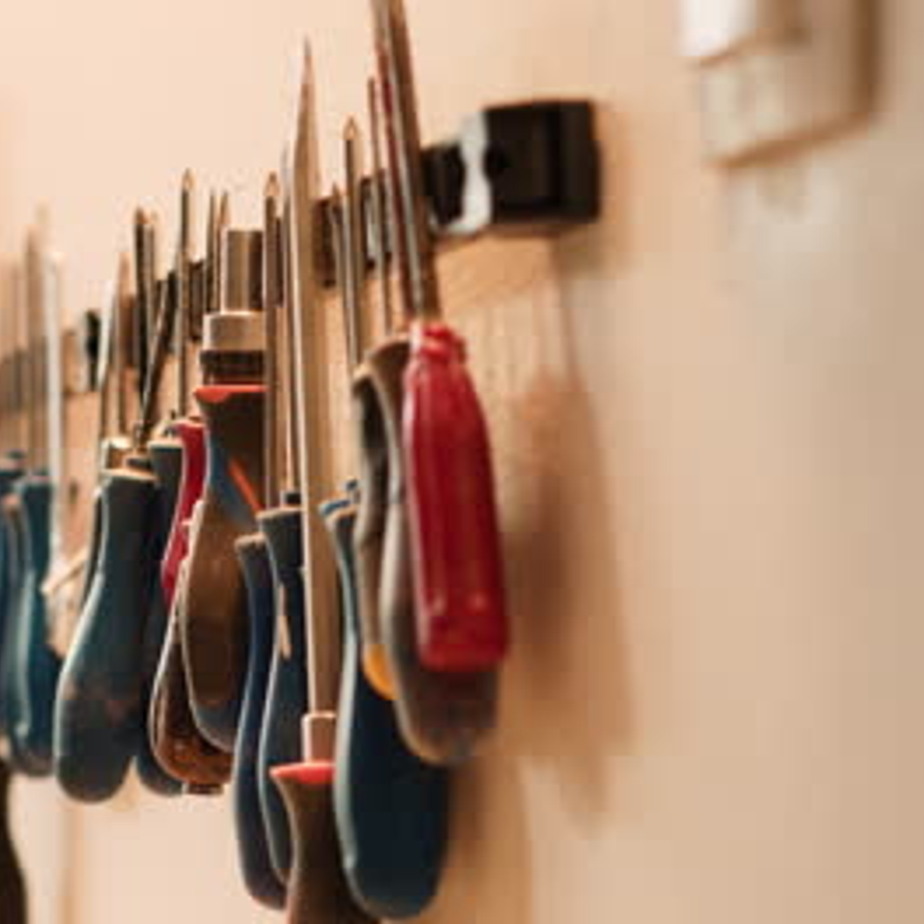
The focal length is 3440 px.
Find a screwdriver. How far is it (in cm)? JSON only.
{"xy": [260, 603], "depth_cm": 98.2}
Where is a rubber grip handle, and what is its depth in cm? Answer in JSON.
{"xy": [418, 687], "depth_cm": 84.0}
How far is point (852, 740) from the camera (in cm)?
74.8
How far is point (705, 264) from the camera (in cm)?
79.8
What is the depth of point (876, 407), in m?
0.74
